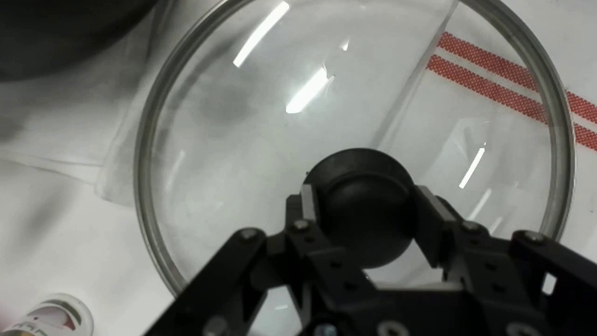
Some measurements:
What's the spatial distance between the point at (x=203, y=179) and the point at (x=466, y=122)? Answer in m. Digits only.
=> 0.177
What's the depth of the point at (x=554, y=226) in this frame? Answer in m. Digits only.
=> 0.198
Give me the depth of the point at (x=77, y=112). Answer in m. Digits only.
=> 0.223
Now find how far the point at (x=165, y=167) is from the point at (x=67, y=90). Answer in m. Digits only.
=> 0.078
Estimate the camera's range to the point at (x=165, y=167). Answer in m. Digits only.
=> 0.229
how far away is the point at (x=67, y=90) from the camera in this shot
Answer in m. Digits only.
=> 0.221
Estimate the real-world distance between the point at (x=15, y=120) and the point at (x=77, y=112). Answer in m. Digits only.
=> 0.042
